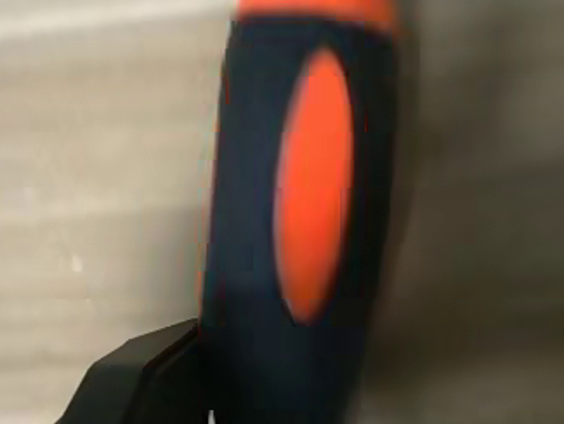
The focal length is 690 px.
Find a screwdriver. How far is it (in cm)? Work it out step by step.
Position in the image: (287, 291)
Edge pixels: (202, 312), (366, 326)
Size in pixels = √((366 − 202)² + (326 − 312)²) = 165 px
True size ≈ 2.3 cm
Depth = focal length × true size ÷ size in pixels = 690 × 2.3 ÷ 165 = 9.6 cm
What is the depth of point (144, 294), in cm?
11.9
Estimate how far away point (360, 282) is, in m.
0.095
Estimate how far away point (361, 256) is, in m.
0.094
